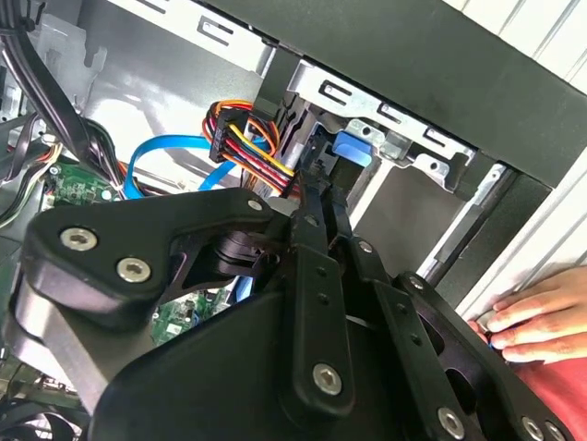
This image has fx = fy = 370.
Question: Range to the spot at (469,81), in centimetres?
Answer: The range from the camera to the spot at (469,81) is 13.4cm.

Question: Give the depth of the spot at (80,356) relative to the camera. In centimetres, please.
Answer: The spot at (80,356) is at a depth of 6.6cm.

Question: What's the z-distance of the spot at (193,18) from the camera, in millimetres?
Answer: The spot at (193,18) appears at a camera distance of 121mm.

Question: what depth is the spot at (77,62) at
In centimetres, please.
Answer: The depth of the spot at (77,62) is 22.1cm.

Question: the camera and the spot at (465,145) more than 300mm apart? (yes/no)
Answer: No.

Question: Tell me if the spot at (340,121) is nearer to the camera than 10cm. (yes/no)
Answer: No.

